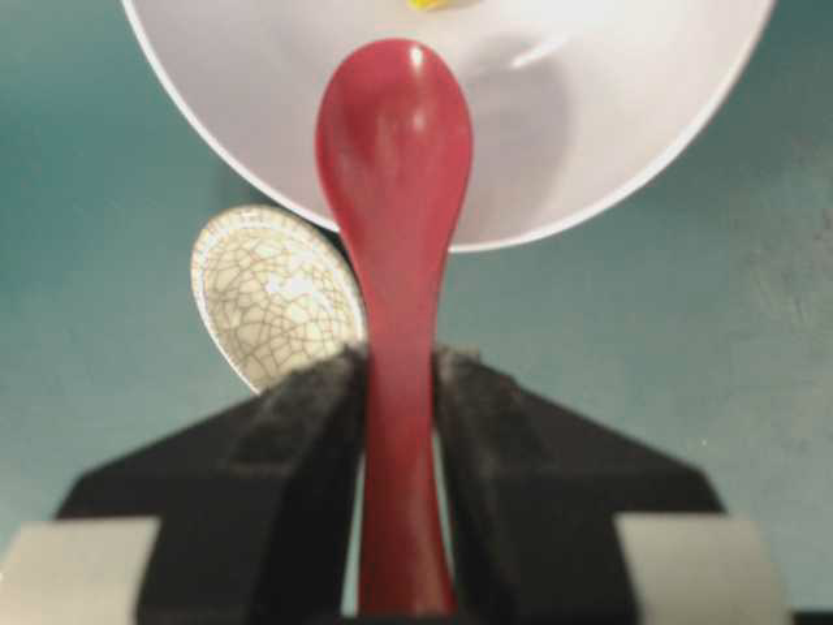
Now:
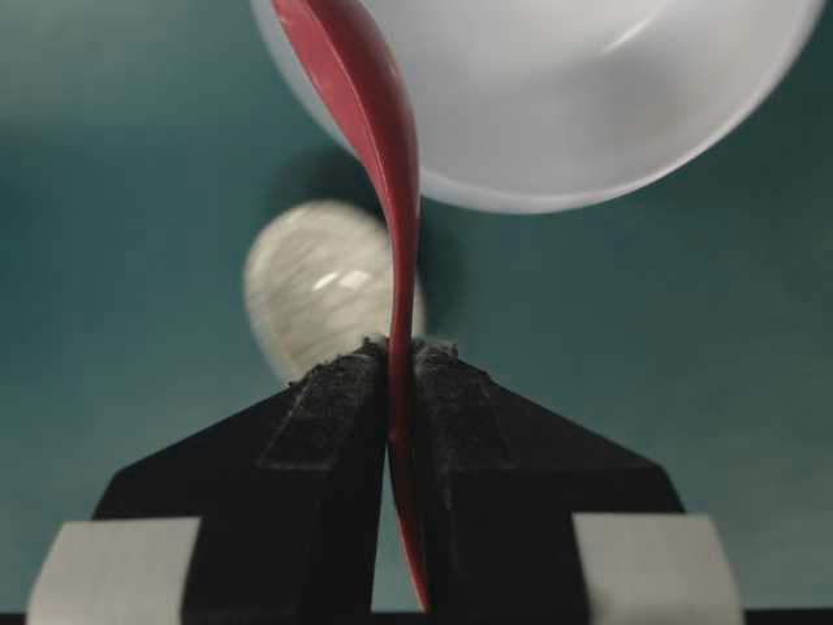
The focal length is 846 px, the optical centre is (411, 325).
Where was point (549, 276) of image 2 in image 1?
hidden
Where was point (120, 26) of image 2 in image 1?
out of view
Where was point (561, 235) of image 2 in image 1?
hidden
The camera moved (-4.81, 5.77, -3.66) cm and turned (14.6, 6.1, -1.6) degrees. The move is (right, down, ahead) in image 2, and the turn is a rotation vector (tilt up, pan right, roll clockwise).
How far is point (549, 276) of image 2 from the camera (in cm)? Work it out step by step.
In image 1: hidden, so can't triangulate
Depth ≈ 32.0 cm
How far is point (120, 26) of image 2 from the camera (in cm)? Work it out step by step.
In image 1: out of view, so can't triangulate
Depth ≈ 33.4 cm
